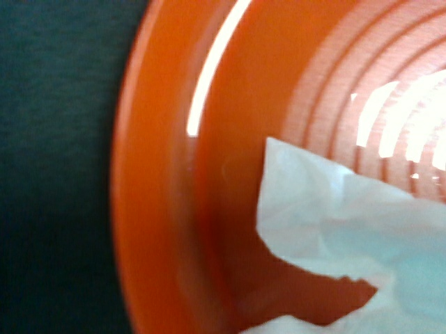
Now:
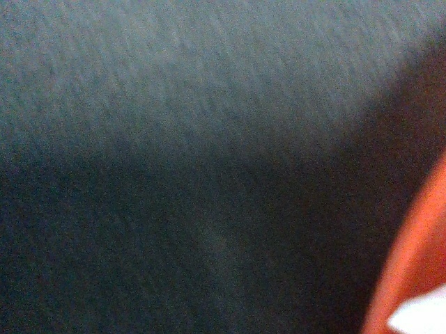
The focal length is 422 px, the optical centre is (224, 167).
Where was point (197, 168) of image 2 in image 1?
out of view
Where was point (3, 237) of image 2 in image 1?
out of view
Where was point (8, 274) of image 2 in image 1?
out of view
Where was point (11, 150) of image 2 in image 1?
out of view
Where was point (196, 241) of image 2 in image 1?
out of view
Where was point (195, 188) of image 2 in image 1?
out of view
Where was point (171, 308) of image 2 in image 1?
out of view
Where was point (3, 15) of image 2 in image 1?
out of view
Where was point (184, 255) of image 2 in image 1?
out of view
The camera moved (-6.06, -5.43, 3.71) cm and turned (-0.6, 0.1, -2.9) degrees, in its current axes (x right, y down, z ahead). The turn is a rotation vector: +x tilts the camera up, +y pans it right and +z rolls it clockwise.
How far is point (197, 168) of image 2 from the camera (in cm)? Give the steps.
Match in image 1: out of view, so can't triangulate
Depth by eye ≈ 7.0 cm
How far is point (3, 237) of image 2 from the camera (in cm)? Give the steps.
Match in image 1: out of view, so can't triangulate
Depth by eye ≈ 7.1 cm
